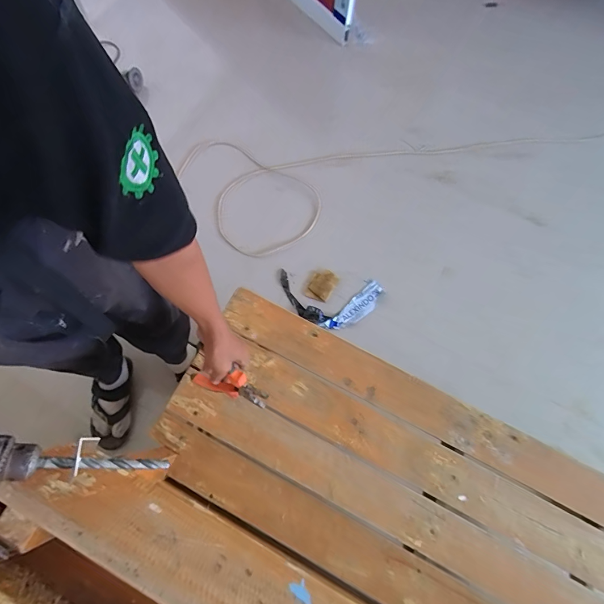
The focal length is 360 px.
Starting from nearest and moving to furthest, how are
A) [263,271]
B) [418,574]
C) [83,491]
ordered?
[83,491] < [418,574] < [263,271]

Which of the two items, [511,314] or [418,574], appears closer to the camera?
[418,574]

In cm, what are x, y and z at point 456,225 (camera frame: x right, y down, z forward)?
(57.5, -28.7, 134.5)

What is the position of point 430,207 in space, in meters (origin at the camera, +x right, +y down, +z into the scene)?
(0.481, -0.355, 1.353)

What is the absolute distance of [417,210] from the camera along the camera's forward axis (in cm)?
137.6

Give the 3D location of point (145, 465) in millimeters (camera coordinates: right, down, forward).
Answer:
(-122, 127, 280)

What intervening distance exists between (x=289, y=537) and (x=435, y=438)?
332 millimetres

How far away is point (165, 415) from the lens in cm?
70.0

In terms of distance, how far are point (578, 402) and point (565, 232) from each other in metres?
0.574

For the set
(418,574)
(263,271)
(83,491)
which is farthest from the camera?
(263,271)

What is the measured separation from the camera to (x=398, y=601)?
24.40 inches

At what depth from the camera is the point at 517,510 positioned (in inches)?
26.64

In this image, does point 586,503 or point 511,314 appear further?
point 511,314

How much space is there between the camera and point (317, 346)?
0.752 meters

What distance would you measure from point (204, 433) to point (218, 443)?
3.3 cm

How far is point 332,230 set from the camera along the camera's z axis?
1489mm

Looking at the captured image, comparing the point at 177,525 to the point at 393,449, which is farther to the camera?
the point at 393,449

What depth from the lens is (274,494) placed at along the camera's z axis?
0.672 m

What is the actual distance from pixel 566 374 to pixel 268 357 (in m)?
1.045

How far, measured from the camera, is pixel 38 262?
1.524 feet

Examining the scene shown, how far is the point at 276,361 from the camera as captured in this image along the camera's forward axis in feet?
2.436

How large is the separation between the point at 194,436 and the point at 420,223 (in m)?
1.104

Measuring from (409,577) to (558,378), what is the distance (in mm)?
888
